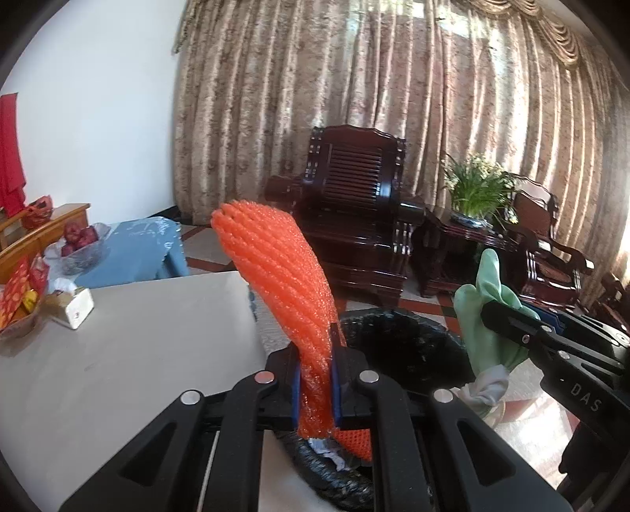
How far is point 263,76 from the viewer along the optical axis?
4.965ft

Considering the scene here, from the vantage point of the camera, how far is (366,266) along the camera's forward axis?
1.240 m

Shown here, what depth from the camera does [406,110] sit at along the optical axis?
4.734ft

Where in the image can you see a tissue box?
(73, 307)

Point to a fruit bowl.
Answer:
(81, 244)

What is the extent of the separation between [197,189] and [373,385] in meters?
2.424

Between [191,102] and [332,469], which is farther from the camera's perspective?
[191,102]

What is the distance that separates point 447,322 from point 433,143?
131.5 cm

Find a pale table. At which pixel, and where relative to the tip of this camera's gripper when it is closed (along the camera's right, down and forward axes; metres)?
(130,355), offset (-0.311, 0.111, 0.169)

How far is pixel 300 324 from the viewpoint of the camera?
96 millimetres

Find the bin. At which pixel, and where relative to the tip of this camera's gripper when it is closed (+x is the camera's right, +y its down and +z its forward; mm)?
[406,347], offset (170, 113, 283)

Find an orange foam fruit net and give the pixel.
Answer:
(276, 272)

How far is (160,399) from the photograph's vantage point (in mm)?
249

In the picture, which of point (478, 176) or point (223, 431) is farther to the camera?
point (478, 176)

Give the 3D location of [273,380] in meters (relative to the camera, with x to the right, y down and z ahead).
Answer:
(-0.015, 0.039, 0.076)

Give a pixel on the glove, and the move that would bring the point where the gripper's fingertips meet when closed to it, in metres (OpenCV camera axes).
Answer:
[482, 339], offset (0.111, 0.013, -0.003)

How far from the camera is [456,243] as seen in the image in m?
1.804

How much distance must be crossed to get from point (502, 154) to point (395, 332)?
2038 millimetres

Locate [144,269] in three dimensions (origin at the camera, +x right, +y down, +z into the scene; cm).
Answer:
(-52.2, 0.3, 60.6)

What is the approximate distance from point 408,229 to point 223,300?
1029 millimetres

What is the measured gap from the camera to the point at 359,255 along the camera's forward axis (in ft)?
4.009

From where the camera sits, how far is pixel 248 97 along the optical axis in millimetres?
1622

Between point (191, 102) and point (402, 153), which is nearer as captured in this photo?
point (402, 153)
